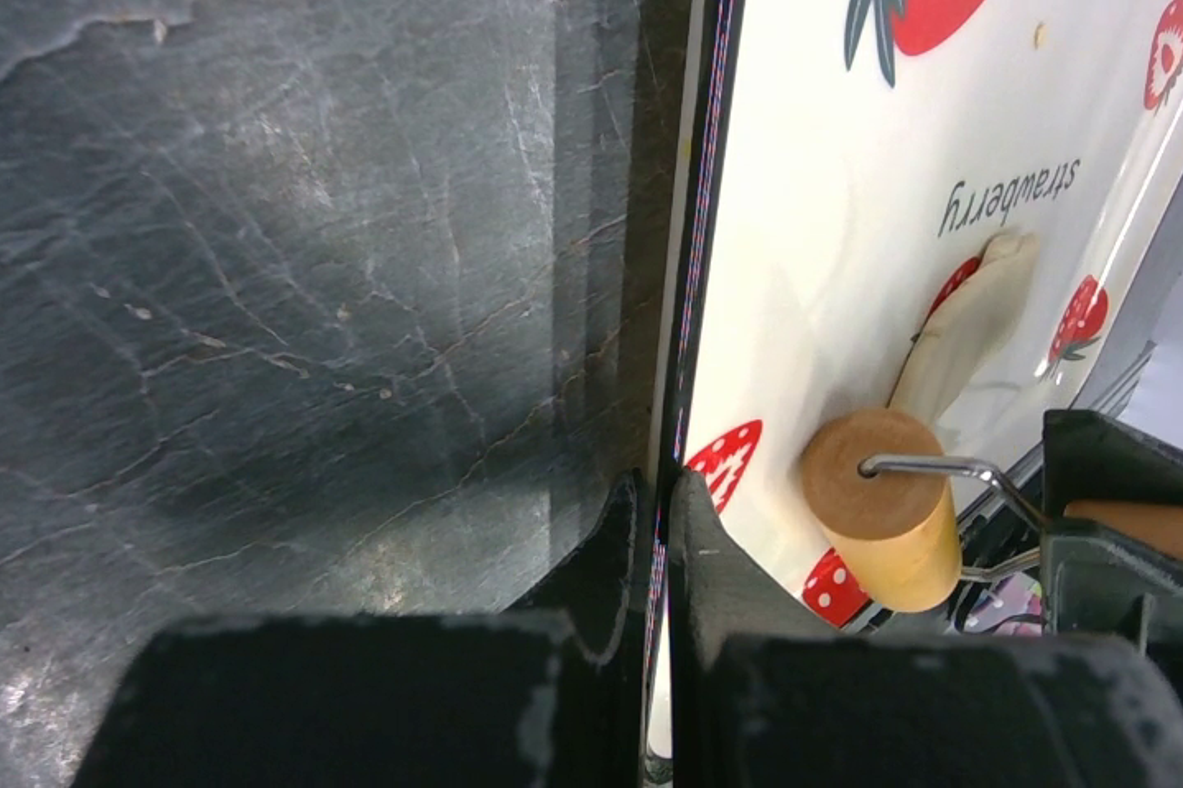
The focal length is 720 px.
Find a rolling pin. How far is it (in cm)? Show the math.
Pixel: (882, 515)
Opposite edges: (821, 525), (952, 498)
Apparent span = sqrt((952 - 821)**2 + (525 - 498)**2) = 134 px
True span ~ 3.4 cm
Distance = focal length * true span / apparent span = 720 * 3.4 / 134 = 18.3 cm
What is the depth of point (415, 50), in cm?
8.6
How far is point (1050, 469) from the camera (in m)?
0.203
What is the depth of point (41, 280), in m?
0.071
